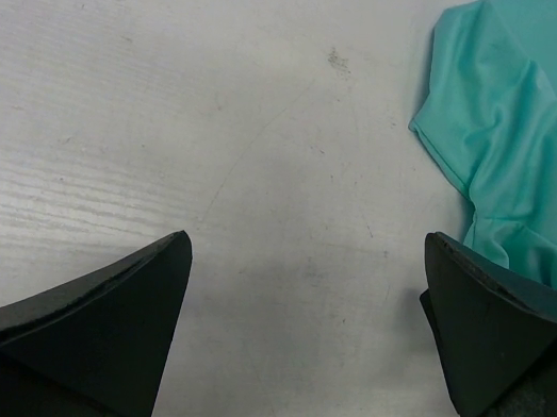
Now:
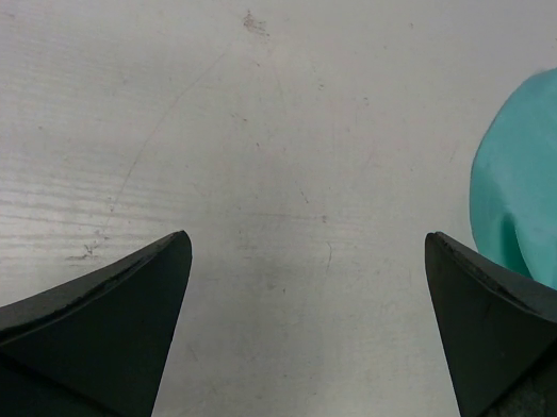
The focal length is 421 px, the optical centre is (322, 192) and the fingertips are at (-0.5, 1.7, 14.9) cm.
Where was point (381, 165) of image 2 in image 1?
[442, 206]
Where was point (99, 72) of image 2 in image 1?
[198, 97]
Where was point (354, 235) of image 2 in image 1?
[410, 272]
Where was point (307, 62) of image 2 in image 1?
[382, 100]
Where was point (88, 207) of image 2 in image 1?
[178, 225]
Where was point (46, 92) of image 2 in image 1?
[151, 112]
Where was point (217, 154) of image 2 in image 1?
[295, 183]
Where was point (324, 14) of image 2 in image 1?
[400, 55]
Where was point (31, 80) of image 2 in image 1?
[139, 100]
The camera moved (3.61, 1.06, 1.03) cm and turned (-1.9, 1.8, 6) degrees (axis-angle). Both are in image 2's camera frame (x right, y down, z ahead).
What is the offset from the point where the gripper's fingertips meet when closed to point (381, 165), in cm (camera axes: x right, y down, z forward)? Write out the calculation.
In image 1: (442, 206)
Lens distortion: small
Without the rotation = (442, 206) rotated by (1.9, -1.8, -6) degrees = (428, 180)
Parallax in x = 428 - 381 = 47 px
Pixels from centre = 428 - 322 = 106 px
Depth = (focal length * move right - pixels from centre * move ahead) / parallax = (421 * 3.61 - 106 * 1.03) / 47 = (1519.81 - 109.18) / 47 = 1410.63 / 47 = 30.0 cm
Right of the camera = (x - centre x) * depth / focal length = (381 - 322) * 30.0 / 421 = 4.2 cm
Down from the camera = (y - centre y) * depth / focal length = (165 - 192) * 30.0 / 421 = -1.9 cm
Offset = (right, down, depth) - fingertips = (4.2, -1.9, 30.0) - (-0.5, 1.7, 14.9) = (4.7, -3.6, 15.1) cm
Would the fingertips close on that exact spot? no
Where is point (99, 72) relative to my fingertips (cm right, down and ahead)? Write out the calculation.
In image 1: (198, 97)
Lens distortion: small
Without the rotation = (198, 97) rotated by (1.9, -1.8, -6) degrees = (172, 96)
Parallax in x = 172 - 99 = 73 px
Pixels from centre = 172 - 322 = -150 px
Depth = (focal length * move right - pixels from centre * move ahead) / parallax = (421 * 3.61 - (-150) * 1.03) / 73 = (1519.81 - (-154.5)) / 73 = 1674.31 / 73 = 22.9 cm
Right of the camera ~ -12.3 cm
Down from the camera ~ -6.6 cm
Offset = (right, down, depth) - fingertips = (-12.3, -6.6, 22.9) - (-0.5, 1.7, 14.9) = (-11.8, -8.3, 8.0) cm
Would the fingertips close on that exact spot? no
